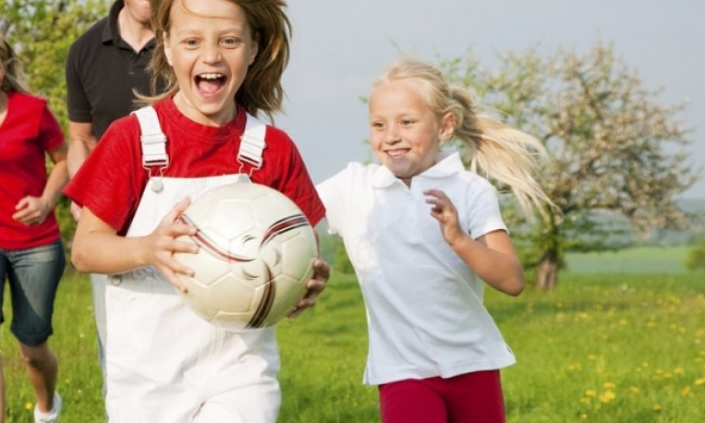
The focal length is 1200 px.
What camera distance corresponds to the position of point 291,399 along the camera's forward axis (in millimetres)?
9287

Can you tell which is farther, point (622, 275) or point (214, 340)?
point (622, 275)

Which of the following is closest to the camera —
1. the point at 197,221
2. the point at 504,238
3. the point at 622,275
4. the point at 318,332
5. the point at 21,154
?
the point at 197,221

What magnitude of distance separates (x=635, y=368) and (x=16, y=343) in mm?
6097

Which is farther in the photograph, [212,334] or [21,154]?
[21,154]

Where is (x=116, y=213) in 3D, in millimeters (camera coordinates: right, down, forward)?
(-763, 8, 3885)

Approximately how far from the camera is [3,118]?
723 cm

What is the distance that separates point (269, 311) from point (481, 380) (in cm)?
158

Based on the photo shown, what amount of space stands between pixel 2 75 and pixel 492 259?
3764mm

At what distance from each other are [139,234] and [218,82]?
0.56 metres

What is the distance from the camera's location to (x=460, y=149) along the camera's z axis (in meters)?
22.1

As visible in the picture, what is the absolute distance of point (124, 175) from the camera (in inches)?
153

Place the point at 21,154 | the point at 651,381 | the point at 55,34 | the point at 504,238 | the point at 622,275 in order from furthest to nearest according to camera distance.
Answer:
the point at 622,275
the point at 55,34
the point at 651,381
the point at 21,154
the point at 504,238

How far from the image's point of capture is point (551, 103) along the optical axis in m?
28.4

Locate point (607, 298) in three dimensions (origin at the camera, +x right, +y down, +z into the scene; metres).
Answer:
(5.04, 1.72, 23.69)

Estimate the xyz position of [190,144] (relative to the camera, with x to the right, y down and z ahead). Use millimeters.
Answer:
(-536, -222, 3978)

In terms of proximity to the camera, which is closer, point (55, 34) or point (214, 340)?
point (214, 340)

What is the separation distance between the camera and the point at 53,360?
24.8 feet

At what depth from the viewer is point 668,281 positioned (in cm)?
2943

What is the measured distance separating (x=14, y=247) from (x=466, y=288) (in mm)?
3195

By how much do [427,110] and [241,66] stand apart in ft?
5.11

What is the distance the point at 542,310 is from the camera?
67.3 feet

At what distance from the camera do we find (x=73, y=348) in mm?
11870
